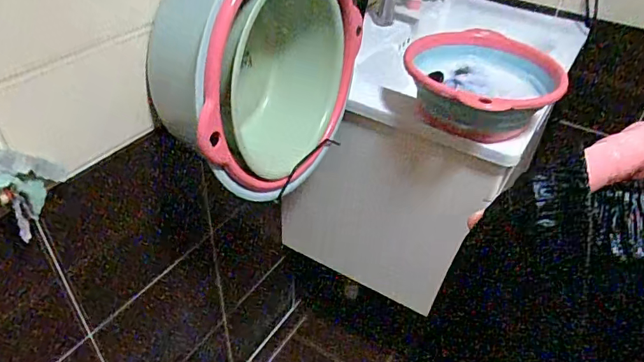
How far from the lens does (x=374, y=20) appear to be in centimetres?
116.9

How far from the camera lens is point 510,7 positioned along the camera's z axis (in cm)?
137.1

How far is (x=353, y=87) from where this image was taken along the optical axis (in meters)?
1.06

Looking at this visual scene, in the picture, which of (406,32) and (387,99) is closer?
(387,99)

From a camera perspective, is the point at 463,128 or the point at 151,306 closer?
the point at 463,128

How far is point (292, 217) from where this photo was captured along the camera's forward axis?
3.883 feet

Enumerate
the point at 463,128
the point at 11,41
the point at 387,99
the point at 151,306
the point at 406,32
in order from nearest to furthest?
the point at 11,41 → the point at 463,128 → the point at 387,99 → the point at 151,306 → the point at 406,32

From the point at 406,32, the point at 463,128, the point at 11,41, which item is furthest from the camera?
the point at 406,32

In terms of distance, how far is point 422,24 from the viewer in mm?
1238

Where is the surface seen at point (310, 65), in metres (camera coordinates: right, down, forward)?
(-0.024, -0.239, 1.036)

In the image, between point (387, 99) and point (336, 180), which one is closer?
point (387, 99)

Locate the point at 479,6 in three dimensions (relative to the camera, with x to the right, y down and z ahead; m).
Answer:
(0.432, -0.476, 1.359)

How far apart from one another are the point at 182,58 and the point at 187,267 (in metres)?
0.49

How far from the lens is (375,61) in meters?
1.17

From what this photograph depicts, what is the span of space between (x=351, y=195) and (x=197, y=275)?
39.9cm

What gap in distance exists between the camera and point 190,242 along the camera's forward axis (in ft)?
3.37

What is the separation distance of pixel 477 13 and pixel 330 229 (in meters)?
0.72

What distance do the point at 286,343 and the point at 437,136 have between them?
806mm

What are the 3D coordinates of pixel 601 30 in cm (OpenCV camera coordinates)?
(64.8, -34.7, 114.7)

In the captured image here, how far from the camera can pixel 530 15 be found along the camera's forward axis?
1255 millimetres

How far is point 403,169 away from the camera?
3.372ft

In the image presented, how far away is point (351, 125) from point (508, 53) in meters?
0.33

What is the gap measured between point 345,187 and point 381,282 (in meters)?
0.31
